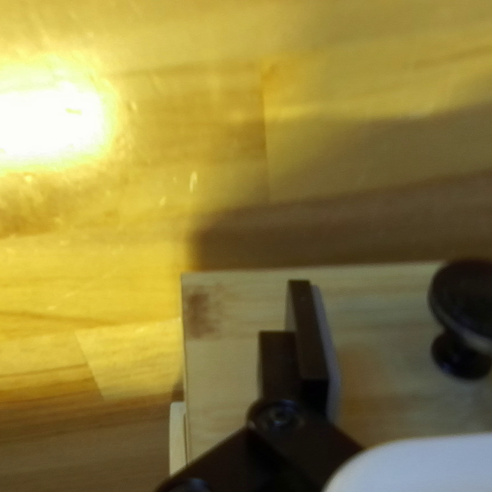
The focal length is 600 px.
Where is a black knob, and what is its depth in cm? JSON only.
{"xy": [489, 306], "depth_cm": 14.9}
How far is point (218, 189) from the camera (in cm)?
17.7
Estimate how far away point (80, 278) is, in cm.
19.8
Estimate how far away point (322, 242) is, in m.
0.198
